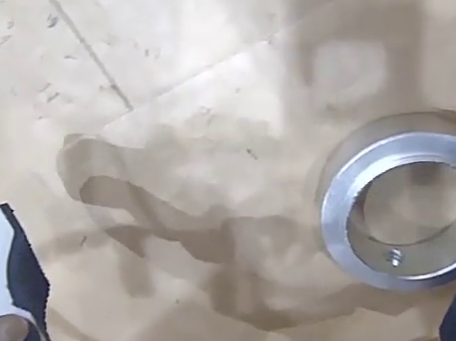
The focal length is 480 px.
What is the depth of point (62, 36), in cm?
12.6
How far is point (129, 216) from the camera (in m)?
0.151
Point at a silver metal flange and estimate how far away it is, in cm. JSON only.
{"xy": [390, 143], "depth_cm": 12.3}
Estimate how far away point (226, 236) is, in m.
0.151
